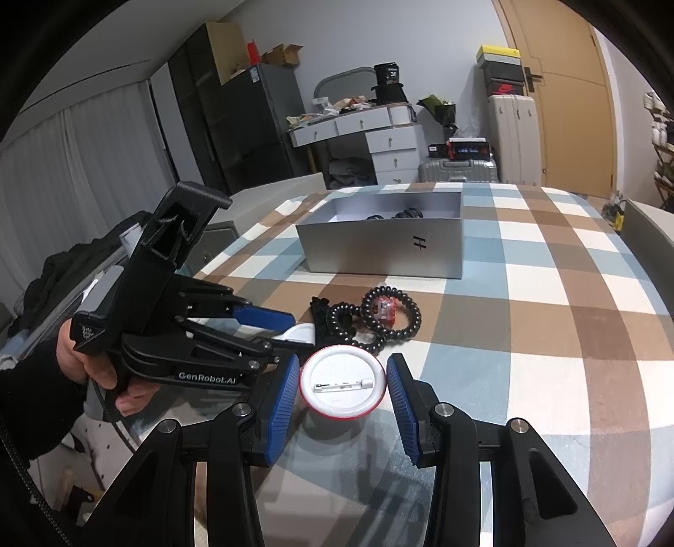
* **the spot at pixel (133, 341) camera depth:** 100 millimeters
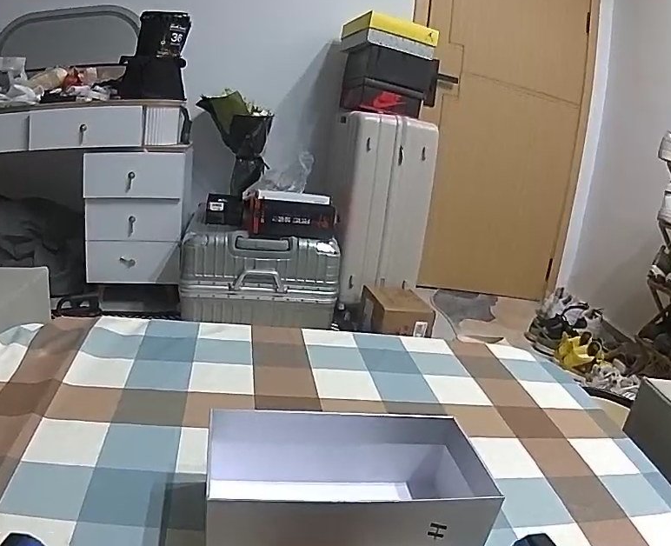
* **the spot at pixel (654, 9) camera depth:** 1861 millimeters
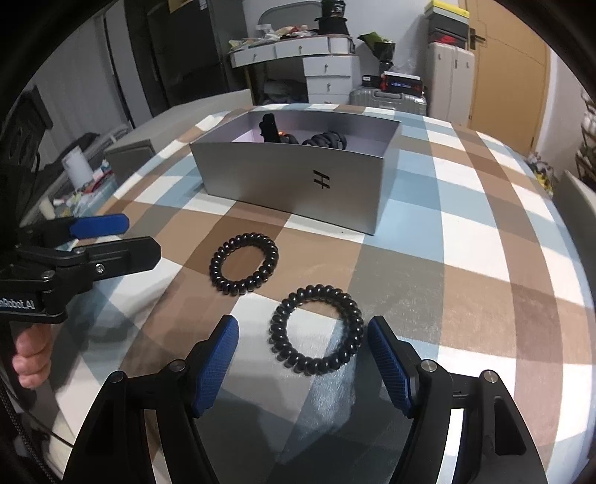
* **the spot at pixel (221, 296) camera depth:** 145 millimeters
